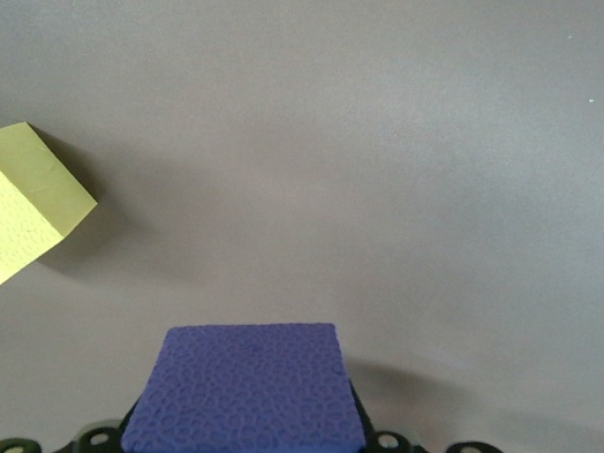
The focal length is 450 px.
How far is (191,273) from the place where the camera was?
0.293 m

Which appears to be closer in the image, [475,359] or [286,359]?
[286,359]

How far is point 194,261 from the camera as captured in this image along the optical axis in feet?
0.952

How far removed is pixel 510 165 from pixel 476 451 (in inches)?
9.23

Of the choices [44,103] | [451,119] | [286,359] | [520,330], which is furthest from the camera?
[520,330]

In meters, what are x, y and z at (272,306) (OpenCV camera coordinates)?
(-0.021, 0.056, 0.309)

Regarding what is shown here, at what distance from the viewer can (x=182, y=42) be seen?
246 millimetres

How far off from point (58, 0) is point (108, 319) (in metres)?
0.193

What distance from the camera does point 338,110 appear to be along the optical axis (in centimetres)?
27.1

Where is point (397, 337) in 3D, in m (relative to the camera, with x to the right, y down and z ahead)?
(0.071, 0.083, 0.333)

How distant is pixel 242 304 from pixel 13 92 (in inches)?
7.35

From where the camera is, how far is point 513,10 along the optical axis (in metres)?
0.266

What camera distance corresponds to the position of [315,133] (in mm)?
273

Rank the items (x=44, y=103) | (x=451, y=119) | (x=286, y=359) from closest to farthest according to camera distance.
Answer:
(x=286, y=359) < (x=44, y=103) < (x=451, y=119)

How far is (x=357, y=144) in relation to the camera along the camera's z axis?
0.917ft

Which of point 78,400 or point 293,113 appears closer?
point 293,113

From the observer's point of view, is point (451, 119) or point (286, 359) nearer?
point (286, 359)

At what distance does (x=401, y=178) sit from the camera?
291mm

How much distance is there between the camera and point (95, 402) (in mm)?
316

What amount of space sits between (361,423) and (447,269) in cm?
22.0

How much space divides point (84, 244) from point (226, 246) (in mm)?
90

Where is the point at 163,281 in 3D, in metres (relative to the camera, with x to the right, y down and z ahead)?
(-0.092, 0.037, 0.292)

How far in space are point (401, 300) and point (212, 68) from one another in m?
0.200
